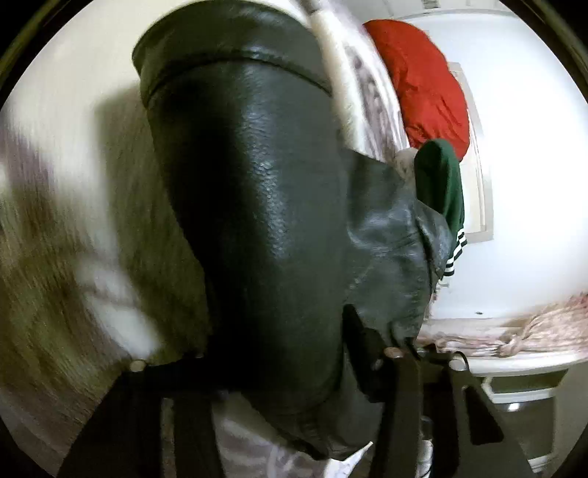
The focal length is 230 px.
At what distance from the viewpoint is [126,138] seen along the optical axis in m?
0.066

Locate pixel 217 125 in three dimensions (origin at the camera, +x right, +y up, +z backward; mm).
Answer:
(-19, 30, -46)

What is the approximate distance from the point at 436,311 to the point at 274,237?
2.270 m

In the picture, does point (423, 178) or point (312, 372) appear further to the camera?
point (423, 178)

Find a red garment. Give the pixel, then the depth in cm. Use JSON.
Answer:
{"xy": [415, 81], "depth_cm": 70.2}

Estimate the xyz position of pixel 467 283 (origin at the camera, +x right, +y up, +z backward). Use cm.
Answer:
(150.4, -30.1, -153.5)

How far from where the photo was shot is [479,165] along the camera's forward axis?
114.9cm

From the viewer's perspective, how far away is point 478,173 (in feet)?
3.856

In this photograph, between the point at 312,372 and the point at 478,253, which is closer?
the point at 312,372

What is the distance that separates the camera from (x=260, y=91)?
4.6 centimetres

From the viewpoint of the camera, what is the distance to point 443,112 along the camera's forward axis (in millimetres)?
801

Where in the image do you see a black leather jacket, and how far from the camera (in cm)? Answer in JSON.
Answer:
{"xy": [257, 202], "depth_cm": 5.6}

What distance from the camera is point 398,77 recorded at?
2.265ft

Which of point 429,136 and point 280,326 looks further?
point 429,136

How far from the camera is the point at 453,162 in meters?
0.343

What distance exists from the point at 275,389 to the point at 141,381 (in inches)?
2.16

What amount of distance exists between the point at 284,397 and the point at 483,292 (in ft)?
7.219

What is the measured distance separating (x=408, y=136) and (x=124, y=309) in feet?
3.391

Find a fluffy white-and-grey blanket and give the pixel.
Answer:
(66, 257)

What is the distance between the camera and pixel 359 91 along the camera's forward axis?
11.87 inches
